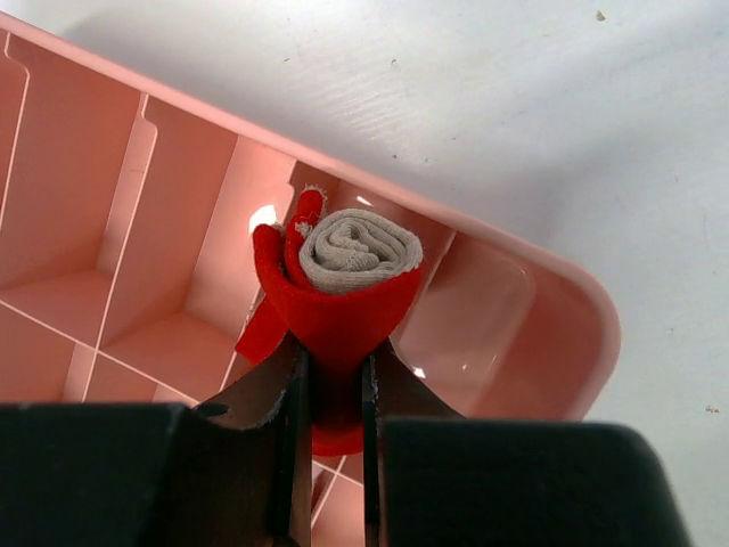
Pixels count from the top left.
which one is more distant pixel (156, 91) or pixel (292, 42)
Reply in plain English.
That would be pixel (292, 42).
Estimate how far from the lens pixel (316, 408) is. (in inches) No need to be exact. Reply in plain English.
Roughly 3 in.
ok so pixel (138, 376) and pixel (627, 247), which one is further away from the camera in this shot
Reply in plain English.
Looks like pixel (138, 376).
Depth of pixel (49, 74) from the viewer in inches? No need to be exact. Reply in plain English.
Estimated at 8 in.
